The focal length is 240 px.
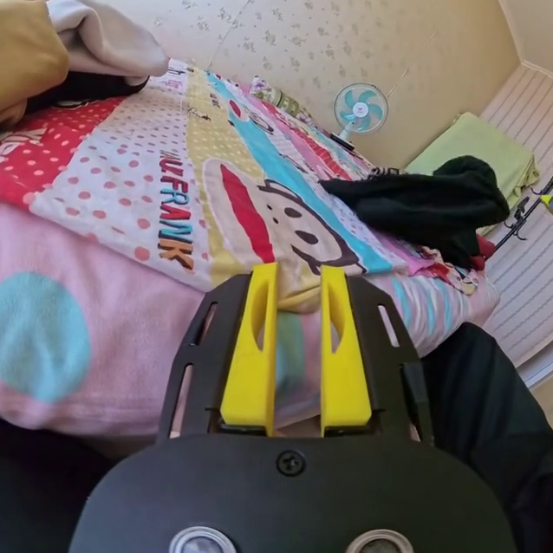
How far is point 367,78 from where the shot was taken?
1.521 m

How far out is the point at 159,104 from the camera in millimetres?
391

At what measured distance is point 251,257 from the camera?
20.1cm

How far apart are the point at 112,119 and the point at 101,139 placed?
0.334 feet

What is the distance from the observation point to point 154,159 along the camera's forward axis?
9.41 inches

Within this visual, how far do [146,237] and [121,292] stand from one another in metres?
0.044

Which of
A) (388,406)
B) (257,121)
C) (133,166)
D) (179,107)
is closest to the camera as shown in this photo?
(388,406)

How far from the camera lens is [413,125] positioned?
1.924 meters

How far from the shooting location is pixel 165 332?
0.146 metres

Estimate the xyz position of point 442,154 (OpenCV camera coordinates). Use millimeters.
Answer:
(1716, -1293, 1989)

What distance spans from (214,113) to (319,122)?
1.604 meters

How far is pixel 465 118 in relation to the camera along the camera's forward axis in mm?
1811

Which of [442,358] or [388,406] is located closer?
[388,406]

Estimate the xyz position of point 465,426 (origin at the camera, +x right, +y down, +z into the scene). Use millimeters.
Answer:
(364, 304, 333)

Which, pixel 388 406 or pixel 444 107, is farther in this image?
pixel 444 107

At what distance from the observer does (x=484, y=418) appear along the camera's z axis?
1.028ft

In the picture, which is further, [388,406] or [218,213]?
[218,213]

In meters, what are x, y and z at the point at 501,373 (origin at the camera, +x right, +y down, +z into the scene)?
(0.490, 0.221, 0.367)

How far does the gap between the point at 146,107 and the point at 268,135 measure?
0.365 m

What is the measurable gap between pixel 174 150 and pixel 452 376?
67.9 cm

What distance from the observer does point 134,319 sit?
5.38 inches

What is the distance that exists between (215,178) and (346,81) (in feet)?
6.617

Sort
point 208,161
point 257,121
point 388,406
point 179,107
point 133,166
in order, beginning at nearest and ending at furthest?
point 388,406
point 133,166
point 208,161
point 179,107
point 257,121
